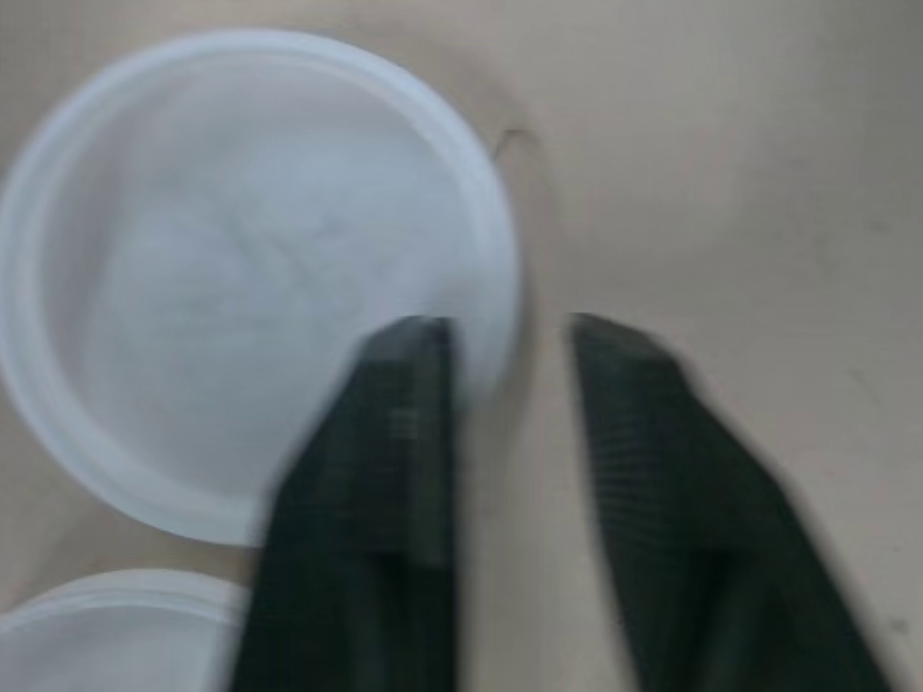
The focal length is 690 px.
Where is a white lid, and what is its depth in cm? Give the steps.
Pixel: (248, 199)
Edges: (16, 406), (469, 129)
Span in the image = √((469 − 16)² + (406 − 129)²) = 531 px
Physical span ≈ 7.5 cm
Distance from the camera = focal length × physical span ÷ span in the image = 690 × 7.5 ÷ 531 = 9.7 cm
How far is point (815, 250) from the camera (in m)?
0.108
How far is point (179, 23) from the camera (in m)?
0.096
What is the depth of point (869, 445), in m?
0.111
